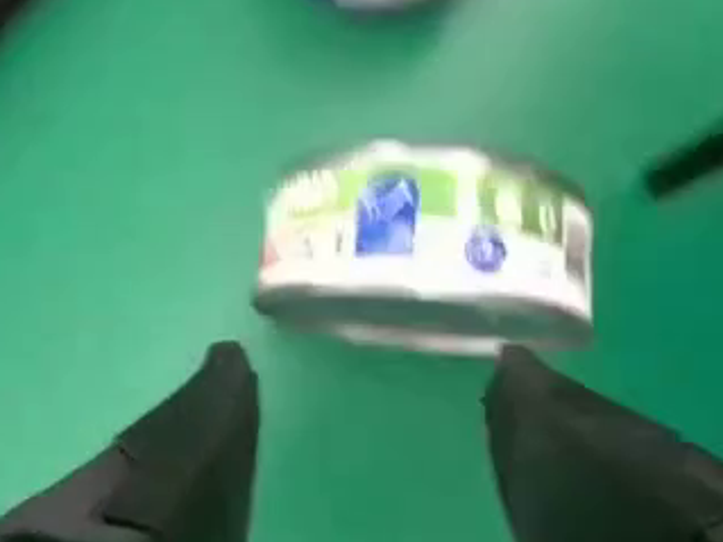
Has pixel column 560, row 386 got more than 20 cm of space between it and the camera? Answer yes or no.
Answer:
No.
